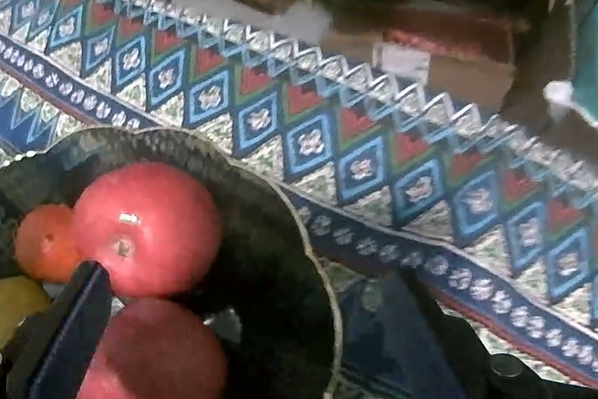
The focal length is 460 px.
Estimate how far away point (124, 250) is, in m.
0.20
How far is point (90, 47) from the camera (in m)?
0.33
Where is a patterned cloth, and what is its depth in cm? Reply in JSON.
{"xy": [570, 272], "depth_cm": 19.9}
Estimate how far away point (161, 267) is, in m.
0.21
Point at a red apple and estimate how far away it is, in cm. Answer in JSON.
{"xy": [145, 222], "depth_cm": 20.6}
